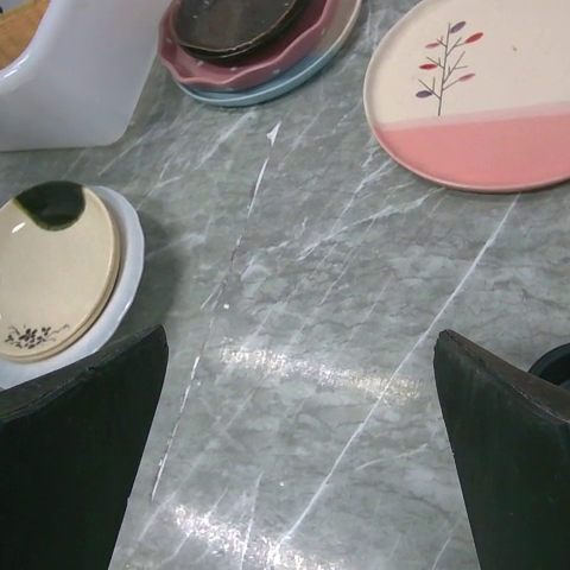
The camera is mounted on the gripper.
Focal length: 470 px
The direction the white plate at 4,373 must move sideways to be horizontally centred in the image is right.
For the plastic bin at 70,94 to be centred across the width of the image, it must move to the right.
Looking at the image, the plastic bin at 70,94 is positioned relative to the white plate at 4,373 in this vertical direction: up.
